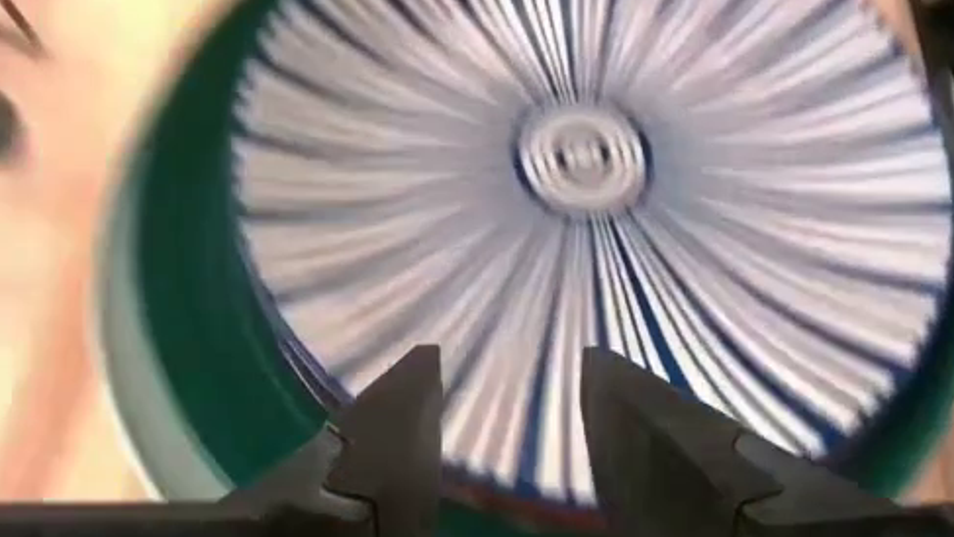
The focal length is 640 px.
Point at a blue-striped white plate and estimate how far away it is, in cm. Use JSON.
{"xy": [588, 140], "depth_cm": 19.6}
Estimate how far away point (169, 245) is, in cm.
18.7
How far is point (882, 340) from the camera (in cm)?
16.1
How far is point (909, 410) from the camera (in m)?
0.156
